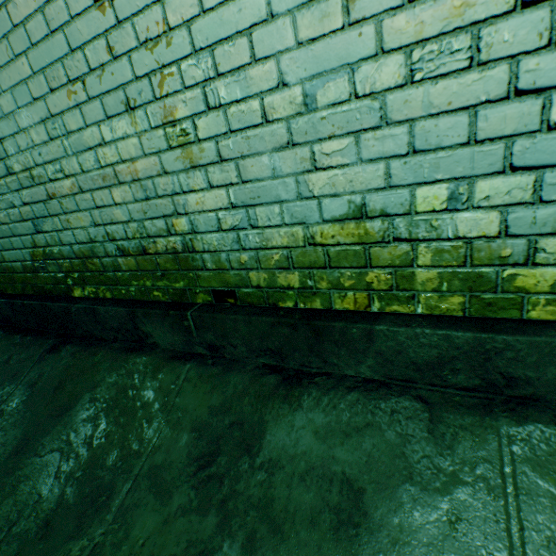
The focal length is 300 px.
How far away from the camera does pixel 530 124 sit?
2.52 feet

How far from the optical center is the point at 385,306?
1145mm

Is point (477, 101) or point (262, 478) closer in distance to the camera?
point (477, 101)

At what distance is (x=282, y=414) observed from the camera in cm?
117

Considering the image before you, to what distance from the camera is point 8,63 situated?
57.9 inches

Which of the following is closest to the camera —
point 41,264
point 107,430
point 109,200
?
point 107,430

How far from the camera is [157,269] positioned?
1.62m

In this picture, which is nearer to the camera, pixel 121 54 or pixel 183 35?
pixel 183 35

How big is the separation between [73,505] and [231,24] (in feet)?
6.14

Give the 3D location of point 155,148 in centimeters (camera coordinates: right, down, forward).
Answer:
(-53, -56, 130)

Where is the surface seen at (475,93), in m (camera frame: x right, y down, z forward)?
(0.52, -0.49, 0.79)

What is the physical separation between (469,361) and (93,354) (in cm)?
191

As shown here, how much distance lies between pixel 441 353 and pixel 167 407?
1166mm

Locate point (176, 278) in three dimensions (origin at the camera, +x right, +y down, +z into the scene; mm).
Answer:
(-532, 2, 1585)

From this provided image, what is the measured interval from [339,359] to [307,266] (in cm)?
39

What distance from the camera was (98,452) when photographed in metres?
1.36

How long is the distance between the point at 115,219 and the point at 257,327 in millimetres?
979

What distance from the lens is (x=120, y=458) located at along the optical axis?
1.30 m

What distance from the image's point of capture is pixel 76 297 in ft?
6.82

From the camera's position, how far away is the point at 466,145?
2.76ft

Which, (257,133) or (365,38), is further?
(257,133)

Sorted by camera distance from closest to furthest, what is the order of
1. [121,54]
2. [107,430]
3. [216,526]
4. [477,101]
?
[477,101], [216,526], [121,54], [107,430]

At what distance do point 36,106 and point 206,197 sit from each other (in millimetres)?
1071
